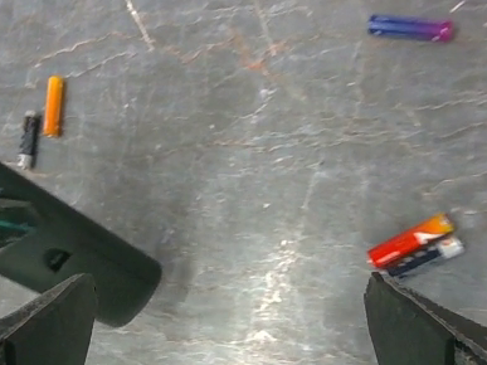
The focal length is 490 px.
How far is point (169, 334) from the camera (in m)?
0.30
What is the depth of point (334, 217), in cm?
27.0
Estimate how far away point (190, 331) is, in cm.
29.4
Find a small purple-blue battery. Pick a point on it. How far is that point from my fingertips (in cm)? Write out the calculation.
Where the fingertips would meet: at (228, 287), depth ≈ 14.9 cm
Small purple-blue battery: at (390, 25), depth ≈ 26.5 cm
Ahead = object depth - fingertip depth = 26.5 - 14.9 = 11.6 cm
Right of the fingertips ≈ 8.6 cm
Down from the fingertips ≈ -12.7 cm
Total distance = √(ahead² + right² + down²) = √(11.6² + 8.6² + (-12.7)²) = 19.2 cm
